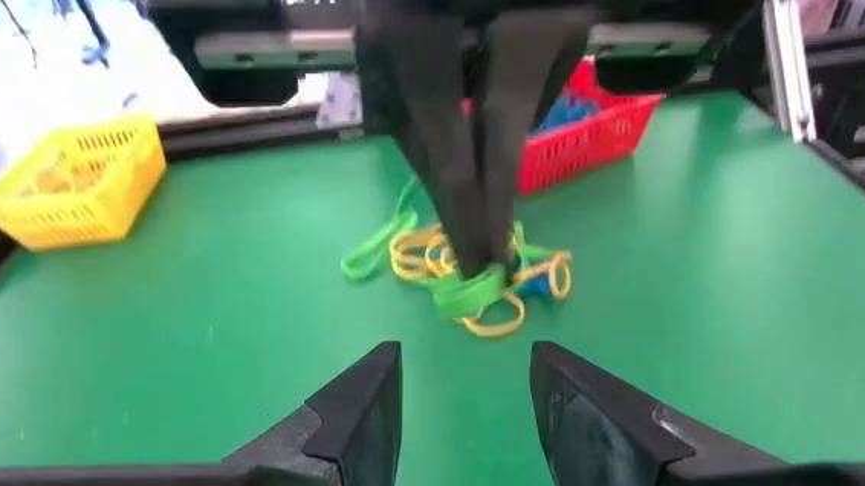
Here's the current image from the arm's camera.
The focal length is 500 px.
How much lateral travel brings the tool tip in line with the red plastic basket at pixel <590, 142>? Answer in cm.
13.0 to the right
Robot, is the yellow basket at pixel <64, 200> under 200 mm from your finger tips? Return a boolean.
false
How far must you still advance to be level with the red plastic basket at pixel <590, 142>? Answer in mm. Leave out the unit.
327
